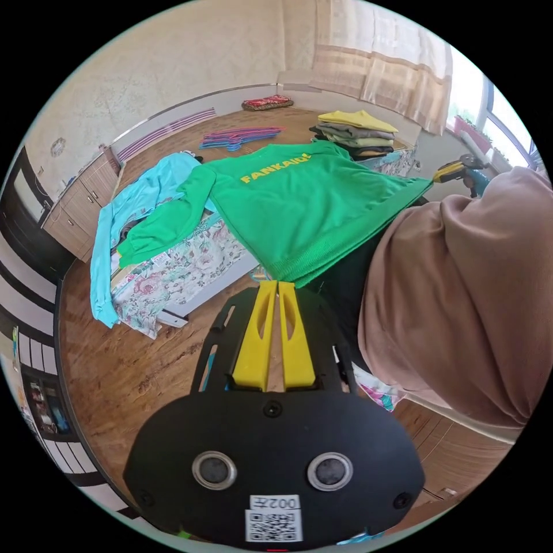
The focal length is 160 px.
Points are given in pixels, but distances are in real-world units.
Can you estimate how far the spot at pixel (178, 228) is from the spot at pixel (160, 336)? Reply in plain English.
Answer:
A string stretched from the spot at pixel (160, 336) to the spot at pixel (178, 228) would measure 0.860m.
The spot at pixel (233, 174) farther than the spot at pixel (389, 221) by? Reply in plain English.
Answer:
How much farther the spot at pixel (233, 174) is than the spot at pixel (389, 221) from the camera: 0.284m.
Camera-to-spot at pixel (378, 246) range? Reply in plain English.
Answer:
In camera coordinates, the spot at pixel (378, 246) has a depth of 0.248m.
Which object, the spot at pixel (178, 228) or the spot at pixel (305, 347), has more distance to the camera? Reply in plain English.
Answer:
Between the spot at pixel (178, 228) and the spot at pixel (305, 347), the object deeper in the scene is the spot at pixel (178, 228).
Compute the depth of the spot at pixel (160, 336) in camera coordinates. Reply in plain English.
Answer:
From the viewpoint of this photo, the spot at pixel (160, 336) is 0.897m away.
